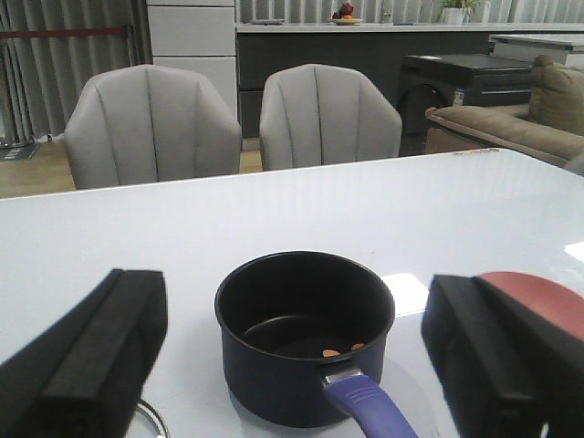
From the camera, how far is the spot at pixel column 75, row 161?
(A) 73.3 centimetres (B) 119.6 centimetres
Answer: (B) 119.6 centimetres
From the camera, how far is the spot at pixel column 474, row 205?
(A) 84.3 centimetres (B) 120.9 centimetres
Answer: (A) 84.3 centimetres
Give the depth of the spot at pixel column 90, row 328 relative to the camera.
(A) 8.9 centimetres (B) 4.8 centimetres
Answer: (A) 8.9 centimetres
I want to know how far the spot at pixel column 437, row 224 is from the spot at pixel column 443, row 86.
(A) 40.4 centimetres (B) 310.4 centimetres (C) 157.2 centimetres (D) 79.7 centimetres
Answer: (C) 157.2 centimetres
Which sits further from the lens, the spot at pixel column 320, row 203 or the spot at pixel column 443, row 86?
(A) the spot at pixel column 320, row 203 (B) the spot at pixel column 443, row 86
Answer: (B) the spot at pixel column 443, row 86
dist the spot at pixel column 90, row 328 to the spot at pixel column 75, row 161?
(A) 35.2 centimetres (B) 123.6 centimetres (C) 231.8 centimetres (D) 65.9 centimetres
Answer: (B) 123.6 centimetres
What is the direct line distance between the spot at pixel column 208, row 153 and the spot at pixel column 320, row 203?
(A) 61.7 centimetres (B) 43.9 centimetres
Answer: (A) 61.7 centimetres
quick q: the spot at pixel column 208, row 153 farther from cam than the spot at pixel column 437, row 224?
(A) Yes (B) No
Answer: (A) Yes
